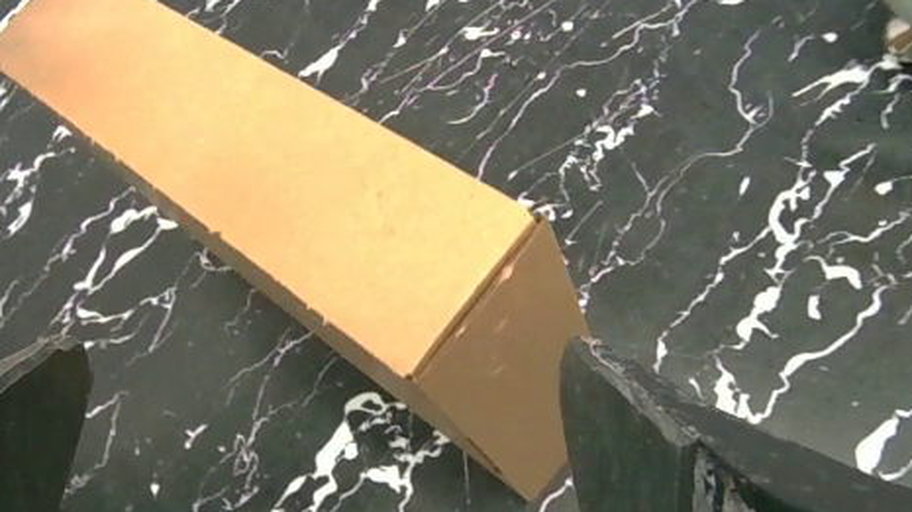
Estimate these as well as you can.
60 millimeters forward along the gripper axis — would that still leave it short of the paper box @ x=277, y=169?
A) No
B) Yes
Answer:
B)
How far left/right must the TCP travel to sit in line with the paper box @ x=277, y=169, in mm?
Answer:
Left: 18 millimeters
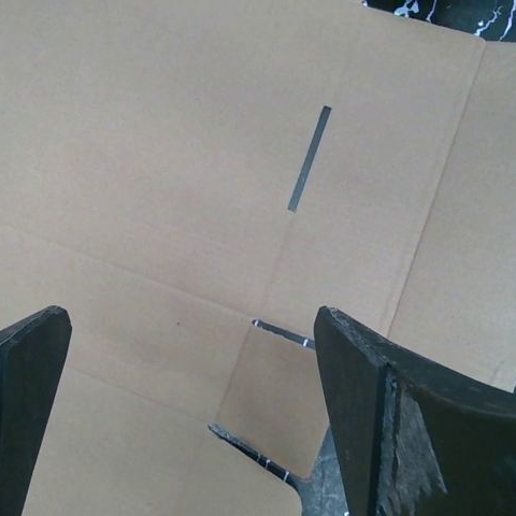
65 millimeters forward along the gripper axis — would that still leave it short of the cardboard @ x=112, y=194?
A) No
B) Yes
Answer:
B)
How far left/right must the TCP travel to sit in line with the cardboard @ x=112, y=194?
A) right: 46 millimeters
B) left: 46 millimeters
Answer:
B)
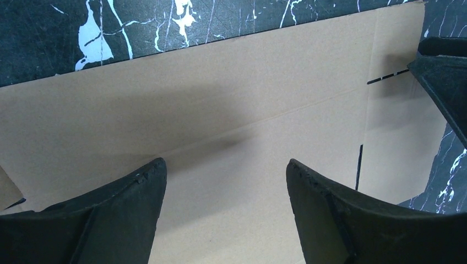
10 millimeters forward along the gripper axis — would that still leave it short of the bare cardboard @ x=220, y=121?
A) No
B) Yes
Answer:
B)
How far left/right must the TCP travel to sit in line with the bare cardboard @ x=220, y=121, in mm?
Answer:
Left: 3 millimeters
